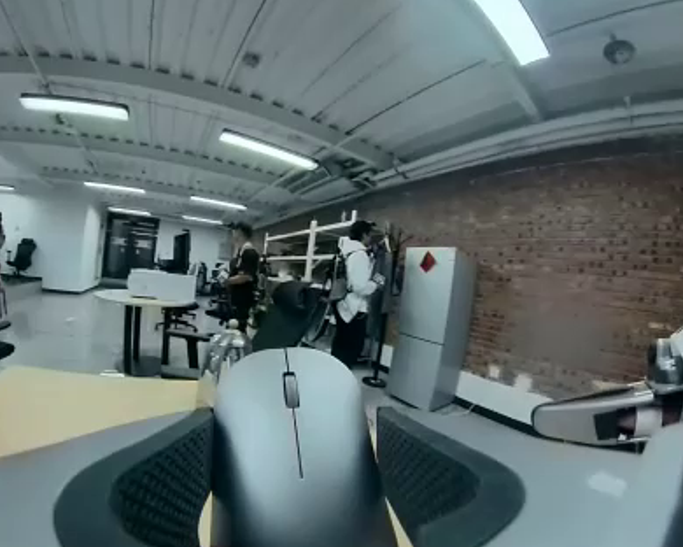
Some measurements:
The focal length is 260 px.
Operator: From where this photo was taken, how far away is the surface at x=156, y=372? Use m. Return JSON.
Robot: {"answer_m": 2.01}
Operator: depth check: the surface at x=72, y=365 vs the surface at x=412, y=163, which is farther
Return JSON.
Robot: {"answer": "surface at x=412, y=163"}
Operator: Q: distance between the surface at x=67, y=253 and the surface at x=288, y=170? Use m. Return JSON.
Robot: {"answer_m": 4.58}
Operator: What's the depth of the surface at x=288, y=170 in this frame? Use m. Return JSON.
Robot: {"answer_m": 4.17}
